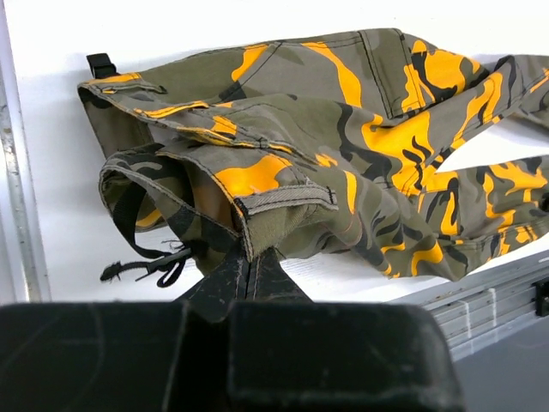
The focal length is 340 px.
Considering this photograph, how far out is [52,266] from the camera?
0.984ft

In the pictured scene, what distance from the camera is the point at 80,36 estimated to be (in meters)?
0.30

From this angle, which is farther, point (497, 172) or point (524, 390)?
point (524, 390)

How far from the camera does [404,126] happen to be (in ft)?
1.33

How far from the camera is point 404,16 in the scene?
45.2cm

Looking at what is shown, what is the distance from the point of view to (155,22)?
0.32 m

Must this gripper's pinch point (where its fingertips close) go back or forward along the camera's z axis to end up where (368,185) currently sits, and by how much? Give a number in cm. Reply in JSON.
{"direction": "forward", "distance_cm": 17.0}

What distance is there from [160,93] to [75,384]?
30.8 centimetres

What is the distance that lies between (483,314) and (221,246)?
0.59 metres

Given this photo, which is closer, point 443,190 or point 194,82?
point 194,82

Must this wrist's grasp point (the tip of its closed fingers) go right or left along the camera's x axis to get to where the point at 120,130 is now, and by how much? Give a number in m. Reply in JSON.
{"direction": "left", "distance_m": 0.118}

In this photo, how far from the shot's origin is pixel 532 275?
2.043ft

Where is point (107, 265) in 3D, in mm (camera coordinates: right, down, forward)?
(-153, 54, 319)

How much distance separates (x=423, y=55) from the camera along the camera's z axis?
417mm

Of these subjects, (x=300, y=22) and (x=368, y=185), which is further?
(x=300, y=22)

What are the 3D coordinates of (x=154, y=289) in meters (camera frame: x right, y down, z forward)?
(-0.114, 0.081, 0.338)

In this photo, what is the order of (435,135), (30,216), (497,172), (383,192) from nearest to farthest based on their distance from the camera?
(30,216), (383,192), (435,135), (497,172)

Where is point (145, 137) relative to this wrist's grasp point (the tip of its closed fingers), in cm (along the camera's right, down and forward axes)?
(-9.6, -7.6, 12.8)

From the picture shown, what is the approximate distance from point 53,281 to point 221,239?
23.6 centimetres

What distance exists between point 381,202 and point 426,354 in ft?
1.06

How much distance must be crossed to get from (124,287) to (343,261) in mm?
260

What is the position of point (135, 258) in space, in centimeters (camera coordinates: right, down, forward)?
(-13.0, 4.9, 33.0)

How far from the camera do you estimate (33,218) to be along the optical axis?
0.963 feet

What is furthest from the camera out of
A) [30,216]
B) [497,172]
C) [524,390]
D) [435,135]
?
[524,390]

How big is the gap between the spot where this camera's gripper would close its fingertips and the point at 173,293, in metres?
0.23

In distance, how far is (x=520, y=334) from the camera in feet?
2.03
